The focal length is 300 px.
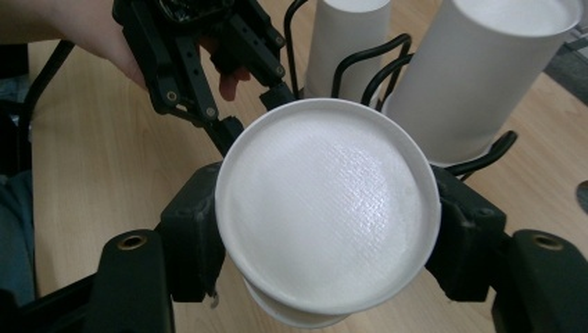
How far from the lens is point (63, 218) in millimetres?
300

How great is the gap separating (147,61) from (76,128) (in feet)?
0.856

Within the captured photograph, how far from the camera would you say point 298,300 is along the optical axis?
0.066 metres

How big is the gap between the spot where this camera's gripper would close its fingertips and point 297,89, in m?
0.229

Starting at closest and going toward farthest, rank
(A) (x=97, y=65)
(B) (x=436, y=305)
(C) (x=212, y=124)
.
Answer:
(C) (x=212, y=124), (B) (x=436, y=305), (A) (x=97, y=65)

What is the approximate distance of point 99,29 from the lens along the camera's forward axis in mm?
193

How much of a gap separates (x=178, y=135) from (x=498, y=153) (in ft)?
1.003

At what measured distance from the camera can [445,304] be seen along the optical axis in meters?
0.251

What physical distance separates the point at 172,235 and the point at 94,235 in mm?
283

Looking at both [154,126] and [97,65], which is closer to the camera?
[154,126]

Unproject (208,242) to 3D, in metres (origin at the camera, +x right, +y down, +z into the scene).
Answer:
(-0.020, 0.018, 0.072)

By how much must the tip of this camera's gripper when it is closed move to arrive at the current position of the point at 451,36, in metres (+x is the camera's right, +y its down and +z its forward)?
(0.068, -0.070, 0.034)

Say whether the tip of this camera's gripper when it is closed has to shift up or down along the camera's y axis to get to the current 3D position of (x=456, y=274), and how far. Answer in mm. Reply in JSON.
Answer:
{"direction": "down", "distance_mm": 19}

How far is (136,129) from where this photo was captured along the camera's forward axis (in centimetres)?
35.2

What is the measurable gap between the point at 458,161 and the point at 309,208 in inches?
6.01

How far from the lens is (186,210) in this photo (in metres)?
0.068

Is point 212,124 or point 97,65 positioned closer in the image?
point 212,124

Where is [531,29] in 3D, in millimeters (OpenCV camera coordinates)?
(104, -60, 131)

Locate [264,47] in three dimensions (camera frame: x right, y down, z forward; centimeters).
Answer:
(-1.9, -7.8, 19.8)

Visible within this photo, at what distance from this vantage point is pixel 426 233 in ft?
0.232

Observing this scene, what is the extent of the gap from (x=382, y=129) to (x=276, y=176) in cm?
3.1

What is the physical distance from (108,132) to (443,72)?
1.160 feet

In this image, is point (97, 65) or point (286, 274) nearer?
point (286, 274)

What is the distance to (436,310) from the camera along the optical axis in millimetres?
249

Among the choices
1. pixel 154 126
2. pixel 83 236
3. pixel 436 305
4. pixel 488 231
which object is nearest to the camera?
pixel 488 231

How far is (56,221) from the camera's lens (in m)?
0.300

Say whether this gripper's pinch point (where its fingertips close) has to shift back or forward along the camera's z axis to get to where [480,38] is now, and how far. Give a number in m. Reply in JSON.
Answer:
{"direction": "forward", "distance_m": 0.024}
